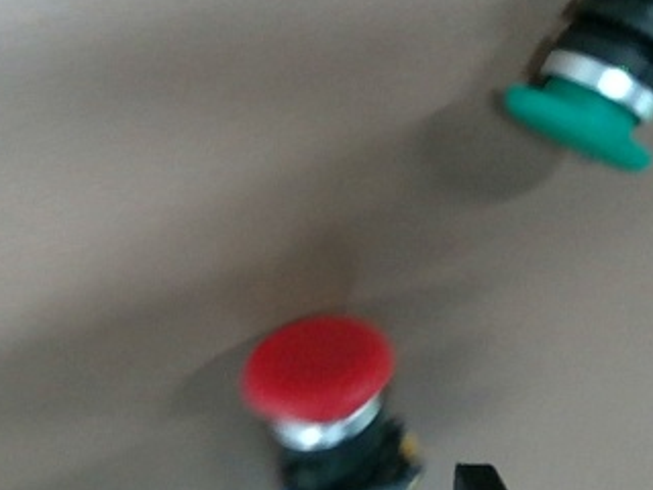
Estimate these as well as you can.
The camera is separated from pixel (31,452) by 8.6 inches.
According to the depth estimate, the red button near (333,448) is 8.0 inches from the camera.
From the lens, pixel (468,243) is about 8.8 inches away.
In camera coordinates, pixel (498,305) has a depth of 9.1 inches.
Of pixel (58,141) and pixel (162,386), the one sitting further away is pixel (162,386).
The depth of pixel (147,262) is 8.1 inches.
